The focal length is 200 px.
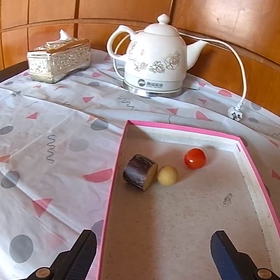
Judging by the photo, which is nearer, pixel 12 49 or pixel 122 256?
pixel 122 256

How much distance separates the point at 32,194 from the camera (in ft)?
0.668

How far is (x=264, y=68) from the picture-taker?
0.416 m

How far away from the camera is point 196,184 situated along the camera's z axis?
0.786 feet

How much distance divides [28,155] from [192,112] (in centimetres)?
29.7

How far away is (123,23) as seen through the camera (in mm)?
565

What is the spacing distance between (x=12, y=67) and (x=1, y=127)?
19.04 inches

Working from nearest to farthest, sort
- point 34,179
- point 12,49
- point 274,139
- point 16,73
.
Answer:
point 34,179 → point 274,139 → point 16,73 → point 12,49

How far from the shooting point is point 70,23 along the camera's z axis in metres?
0.651

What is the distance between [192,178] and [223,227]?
0.078 m

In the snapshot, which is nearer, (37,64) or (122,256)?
(122,256)

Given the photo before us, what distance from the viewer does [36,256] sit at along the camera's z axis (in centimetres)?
14.7

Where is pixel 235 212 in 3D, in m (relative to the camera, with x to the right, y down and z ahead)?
(0.115, 0.084, 0.209)

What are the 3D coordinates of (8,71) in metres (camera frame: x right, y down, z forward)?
(-0.484, -0.281, 0.598)

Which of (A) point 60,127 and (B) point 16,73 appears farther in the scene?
(B) point 16,73

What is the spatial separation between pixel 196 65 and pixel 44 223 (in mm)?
513

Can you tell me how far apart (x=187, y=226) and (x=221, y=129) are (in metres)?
0.223

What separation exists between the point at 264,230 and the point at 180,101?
32.9 centimetres

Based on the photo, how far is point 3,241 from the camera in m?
0.154

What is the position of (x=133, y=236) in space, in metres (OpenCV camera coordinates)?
(-0.008, 0.092, 0.175)

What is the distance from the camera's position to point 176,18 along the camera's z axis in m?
0.478

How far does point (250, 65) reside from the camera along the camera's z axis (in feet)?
1.420

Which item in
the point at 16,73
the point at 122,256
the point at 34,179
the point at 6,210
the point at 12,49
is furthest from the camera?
the point at 12,49
